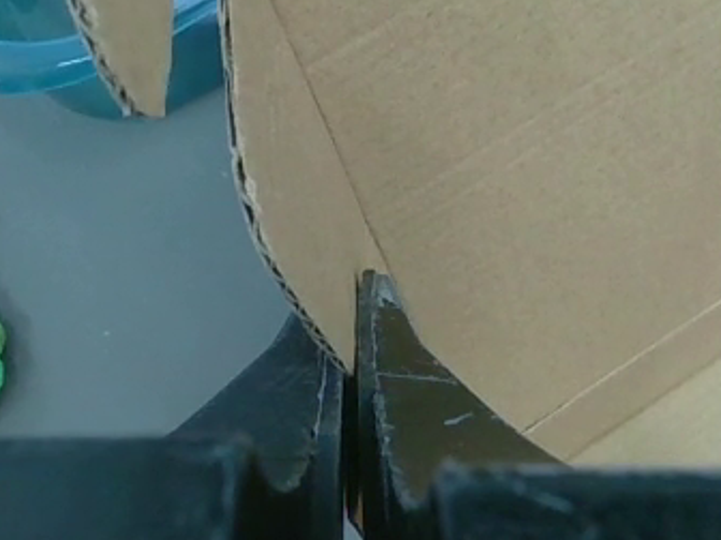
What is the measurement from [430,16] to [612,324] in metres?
0.126

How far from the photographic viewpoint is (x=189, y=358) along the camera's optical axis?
0.324 meters

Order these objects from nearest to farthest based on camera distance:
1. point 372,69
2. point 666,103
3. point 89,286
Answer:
point 372,69, point 666,103, point 89,286

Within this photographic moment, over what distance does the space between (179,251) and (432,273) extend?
0.572 feet

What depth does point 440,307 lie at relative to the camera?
0.659 ft

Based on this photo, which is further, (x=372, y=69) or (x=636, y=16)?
(x=636, y=16)

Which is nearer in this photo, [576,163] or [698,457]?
[698,457]

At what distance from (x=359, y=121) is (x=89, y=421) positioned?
21.2cm

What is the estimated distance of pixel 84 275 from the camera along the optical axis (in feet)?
1.123

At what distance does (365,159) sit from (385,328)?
0.176ft

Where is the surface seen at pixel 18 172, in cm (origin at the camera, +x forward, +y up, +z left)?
(36.5, 4.3, 15.1)

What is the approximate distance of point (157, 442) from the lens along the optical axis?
1.40 inches

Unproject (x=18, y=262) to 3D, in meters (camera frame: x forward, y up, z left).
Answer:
(0.348, 0.003, 0.143)

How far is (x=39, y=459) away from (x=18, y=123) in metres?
0.375

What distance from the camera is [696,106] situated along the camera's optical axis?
0.196 meters

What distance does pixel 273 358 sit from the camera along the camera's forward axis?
0.105 meters

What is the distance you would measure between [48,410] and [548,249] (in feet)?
0.693

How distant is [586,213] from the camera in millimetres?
203

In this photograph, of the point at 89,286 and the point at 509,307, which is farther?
the point at 89,286

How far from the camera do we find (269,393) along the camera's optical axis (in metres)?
0.094

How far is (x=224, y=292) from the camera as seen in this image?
1.089ft

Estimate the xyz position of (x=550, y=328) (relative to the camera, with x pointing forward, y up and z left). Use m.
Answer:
(0.227, -0.015, -0.051)

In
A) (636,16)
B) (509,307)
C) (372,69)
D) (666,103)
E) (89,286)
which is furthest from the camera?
(89,286)
